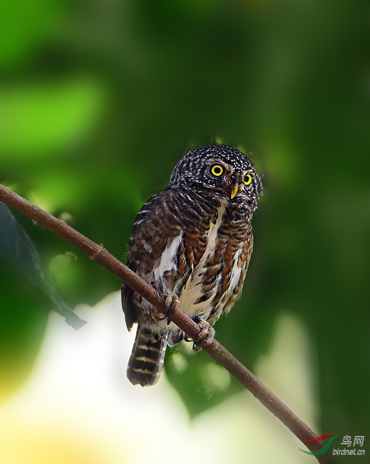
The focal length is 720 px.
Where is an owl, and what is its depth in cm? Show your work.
Location: (190, 250)
Edge pixels: (140, 384), (231, 146)
Size in pixels = sqrt((231 - 140)^2 + (384 - 146)^2) = 255 px
Actual size ≈ 15.3 cm
Depth = focal length * actual size / size in pixels = 720 * 15.3 / 255 = 43.2 cm
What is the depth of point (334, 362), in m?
0.39
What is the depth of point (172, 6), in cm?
37.2
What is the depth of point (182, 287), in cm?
44.0
